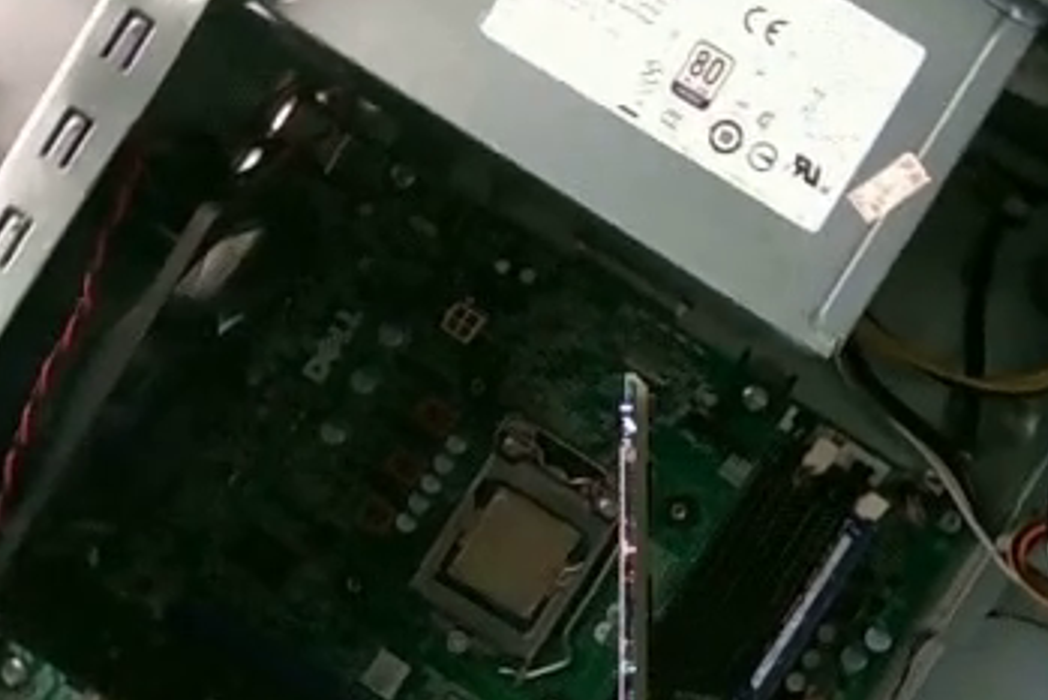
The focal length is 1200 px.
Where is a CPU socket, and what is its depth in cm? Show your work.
Position in the image: (527, 536)
Opposite edges: (472, 632), (578, 454)
Span in the image = √((578 - 472)² + (632 - 454)²) = 207 px
True span ≈ 6.5 cm
Distance from the camera = focal length × true span / span in the image = 1200 × 6.5 / 207 = 37.7 cm
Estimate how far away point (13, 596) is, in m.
0.330
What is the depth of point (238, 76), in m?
0.274
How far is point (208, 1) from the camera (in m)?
0.225
